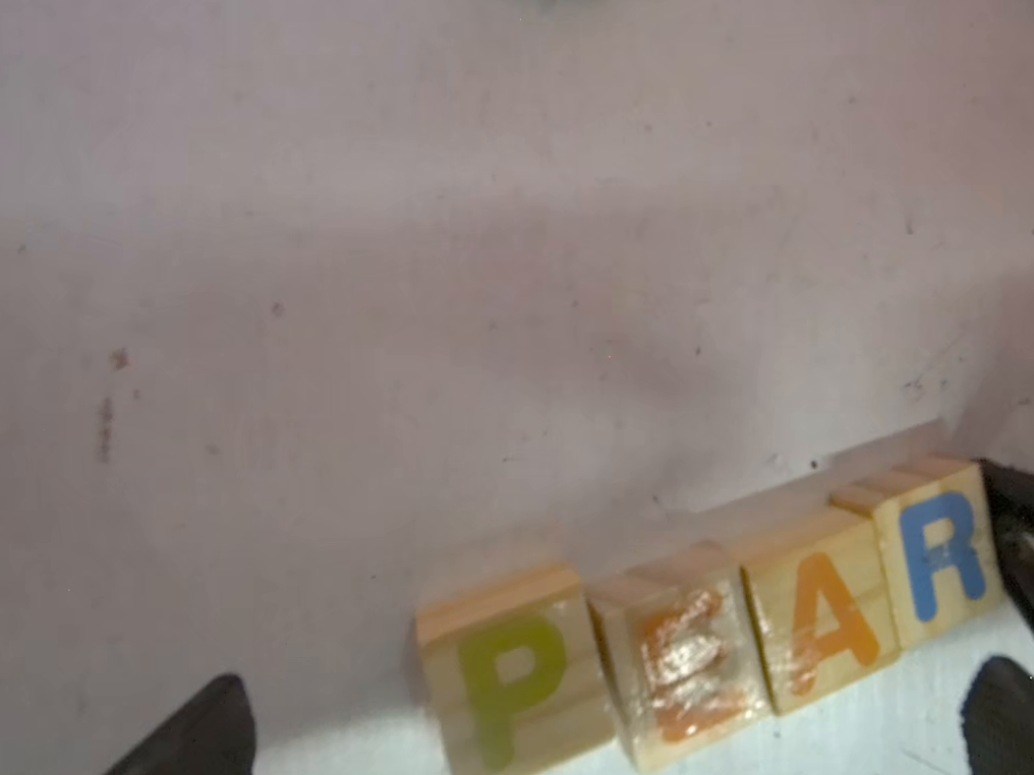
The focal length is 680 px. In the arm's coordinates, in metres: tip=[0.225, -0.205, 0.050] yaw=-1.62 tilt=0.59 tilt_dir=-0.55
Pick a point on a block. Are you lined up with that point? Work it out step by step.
Block: at (825, 619)
Spot straight below the gripper: (536, 642)
Error right in the image ≈ 0.058 m
Error up in the image ≈ -0.002 m
Image right, in the arm's axes = (cos(yaw), sin(yaw)) = (cos(-1.62), sin(-1.62)) = (-0.049, -0.999)
Image up, in the arm's axes = (-sin(yaw), cos(yaw)) = (0.999, -0.049)
Move = error right * image right + error up * image up = 0.058 * (-0.049, -0.999) + (-0.002) * (0.999, -0.049) = (-0.005, -0.058) m
Goal = tip + move = (0.225, -0.205) + (-0.005, -0.058) = (0.220, -0.263) m
Distance to move = sqrt((-0.005)^2 + (-0.058)^2) = 0.058 m
Lined up (within 0.02 m)? 0.058 >= 0.02, so no
